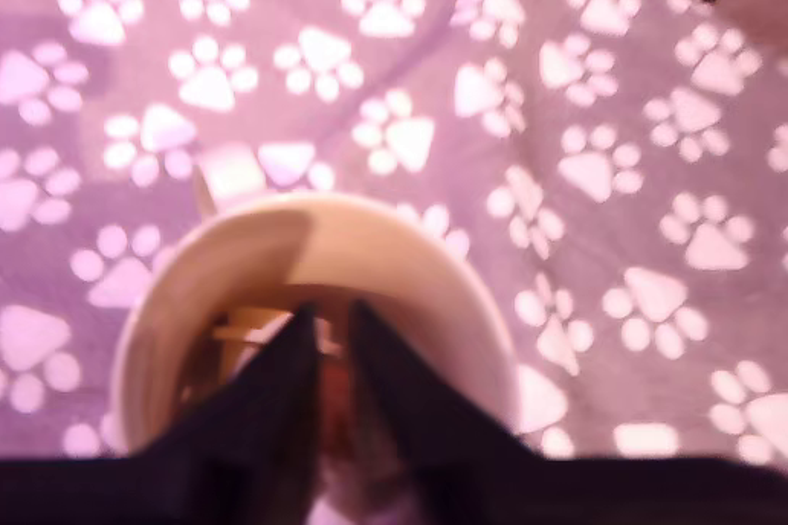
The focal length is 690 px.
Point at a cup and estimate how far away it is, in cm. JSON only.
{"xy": [266, 249], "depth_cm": 16.9}
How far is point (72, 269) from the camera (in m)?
0.221
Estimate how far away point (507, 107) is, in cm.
25.6
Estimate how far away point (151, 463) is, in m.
0.055
